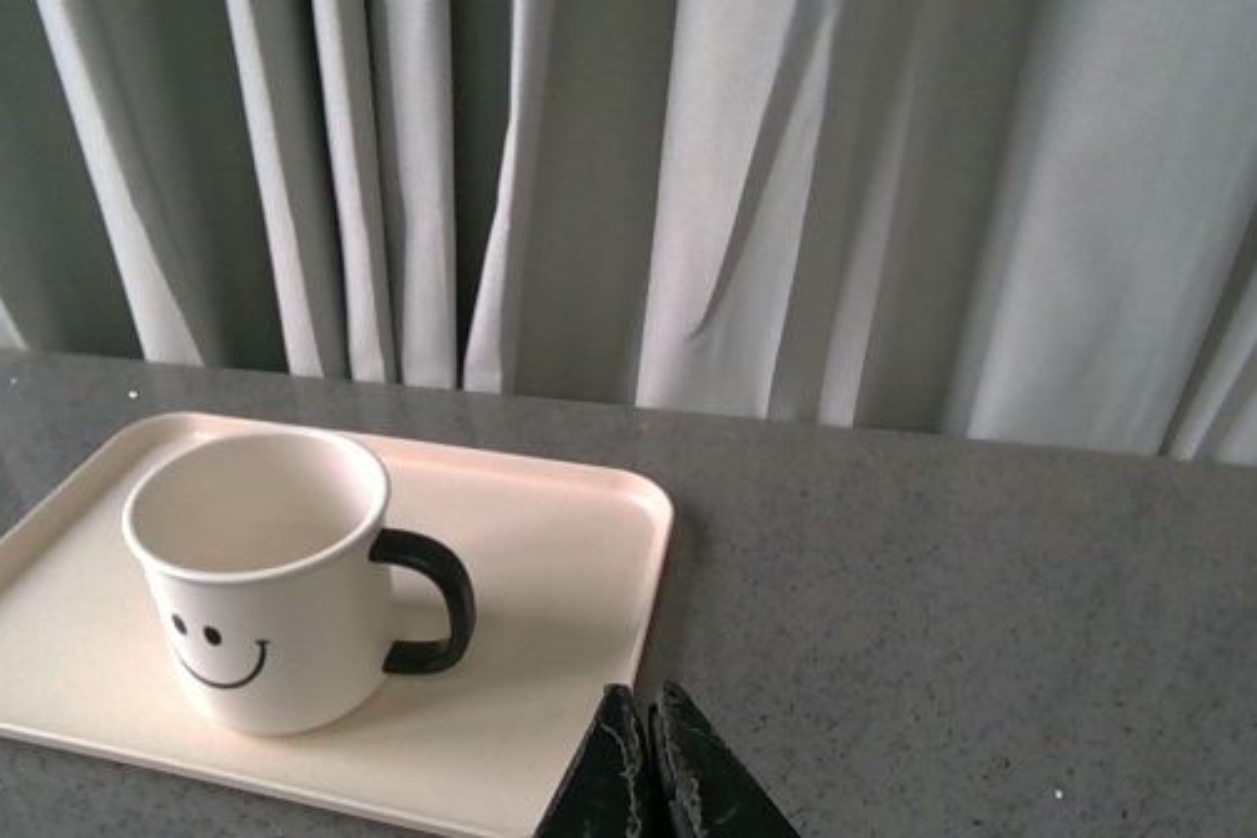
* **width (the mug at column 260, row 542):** 8.6 centimeters
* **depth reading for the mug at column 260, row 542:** 41.4 centimeters
